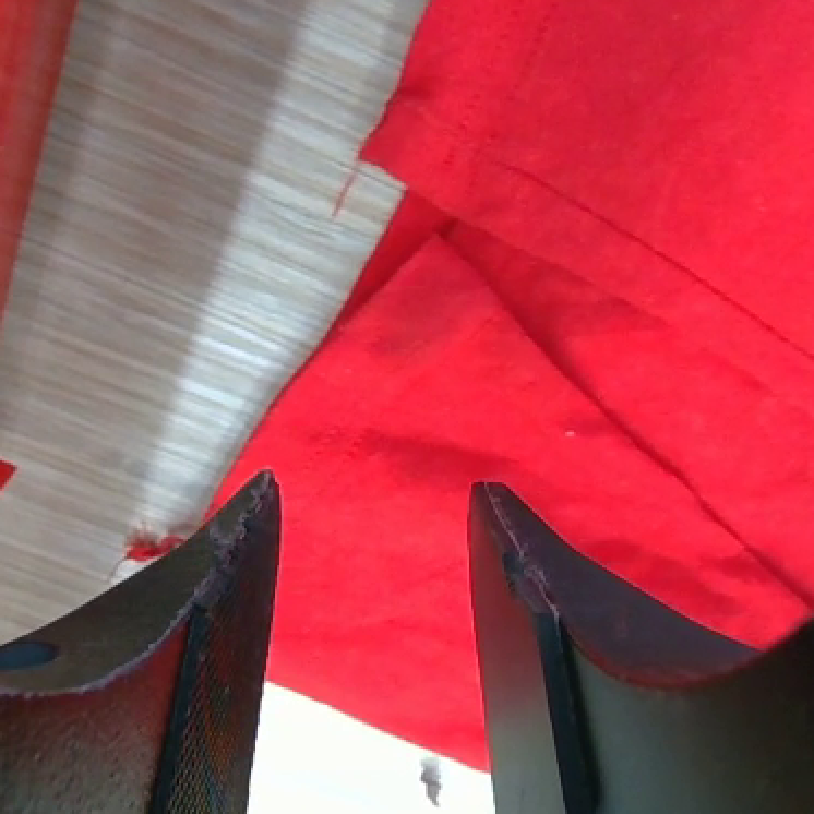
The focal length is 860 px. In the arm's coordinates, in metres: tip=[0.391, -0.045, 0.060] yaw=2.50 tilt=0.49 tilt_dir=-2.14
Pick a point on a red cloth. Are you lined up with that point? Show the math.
Red cloth: at (729, 280)
Spot straight below the gripper: (388, 409)
Error right in the picture ≈ 0.070 m
Error up in the picture ≈ 0.030 m
Picture right, in the arm's axes = (cos(yaw), sin(yaw)) = (cos(2.50), sin(2.50)) = (-0.801, 0.598)
Picture up, in the arm's axes = (-sin(yaw), cos(yaw)) = (-0.598, -0.801)
Move = error right × picture right + error up × picture up = 0.070 × (-0.801, 0.598) + 0.030 × (-0.598, -0.801) = (-0.074, 0.018) m
New position = tip + move = (0.391, -0.045) + (-0.074, 0.018) = (0.317, -0.027) m
Length of the move = √((-0.074)² + 0.018²) = 0.076 m
Lined up (within 0.02 m)? 0.076 ≥ 0.02, so no
